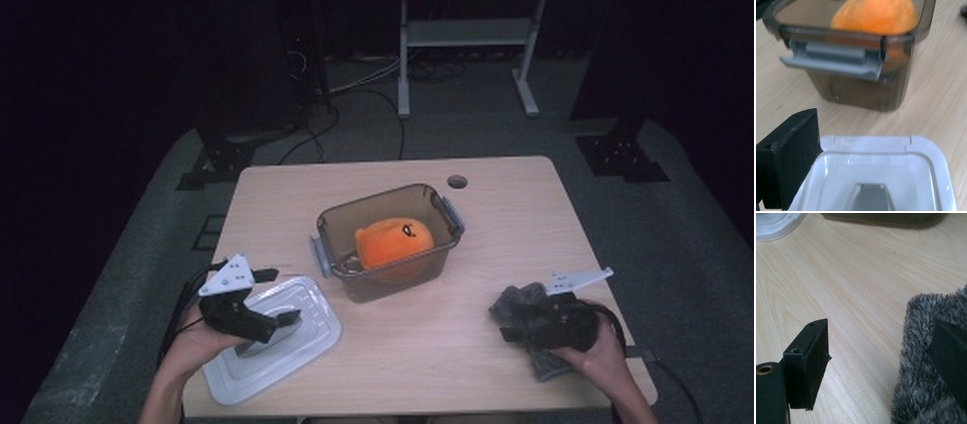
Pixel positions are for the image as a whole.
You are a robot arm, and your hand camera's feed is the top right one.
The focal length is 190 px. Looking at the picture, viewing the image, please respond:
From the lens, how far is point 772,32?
0.625ft

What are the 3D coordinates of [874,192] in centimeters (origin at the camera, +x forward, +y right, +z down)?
(18.6, 1.4, 8.6)

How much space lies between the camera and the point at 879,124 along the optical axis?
255 mm

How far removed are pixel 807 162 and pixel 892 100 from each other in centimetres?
17.3

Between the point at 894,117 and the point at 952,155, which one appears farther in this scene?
the point at 894,117

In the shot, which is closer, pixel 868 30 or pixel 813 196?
pixel 813 196

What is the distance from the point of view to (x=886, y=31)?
0.230m

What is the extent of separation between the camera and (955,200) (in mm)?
187

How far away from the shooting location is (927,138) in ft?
0.765

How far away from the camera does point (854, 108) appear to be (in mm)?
276

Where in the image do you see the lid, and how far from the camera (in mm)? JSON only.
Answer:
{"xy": [877, 167], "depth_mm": 215}

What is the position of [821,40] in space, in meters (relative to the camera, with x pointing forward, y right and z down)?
(0.173, -0.035, -0.057)

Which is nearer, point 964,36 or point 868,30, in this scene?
point 868,30

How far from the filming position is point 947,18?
0.399m

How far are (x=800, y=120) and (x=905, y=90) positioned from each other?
0.651ft

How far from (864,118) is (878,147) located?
0.052 metres

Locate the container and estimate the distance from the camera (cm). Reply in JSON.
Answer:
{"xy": [856, 90], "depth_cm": 24.1}

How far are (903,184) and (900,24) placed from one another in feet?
0.630

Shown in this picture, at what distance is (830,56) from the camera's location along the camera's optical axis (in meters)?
0.180
